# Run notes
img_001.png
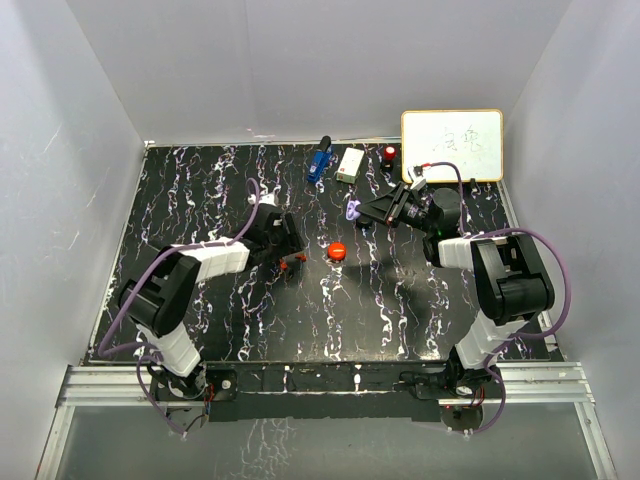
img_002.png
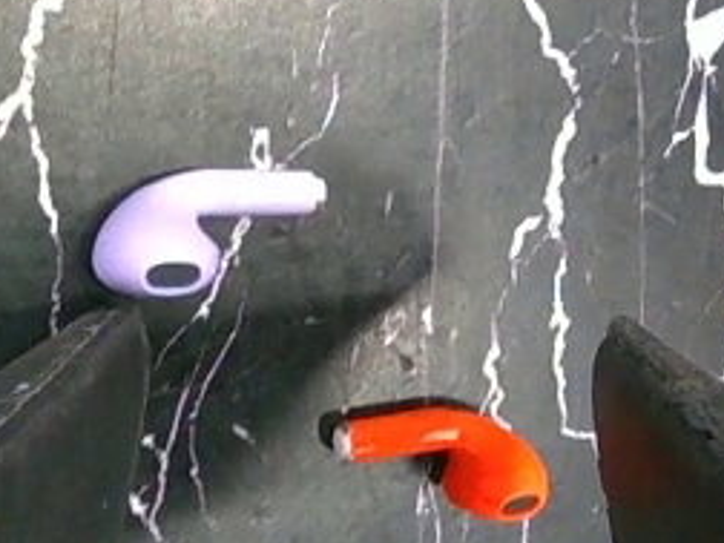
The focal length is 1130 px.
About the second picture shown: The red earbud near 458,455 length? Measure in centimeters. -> 3.2 centimeters.
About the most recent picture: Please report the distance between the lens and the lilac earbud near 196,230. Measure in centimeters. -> 15.1 centimeters.
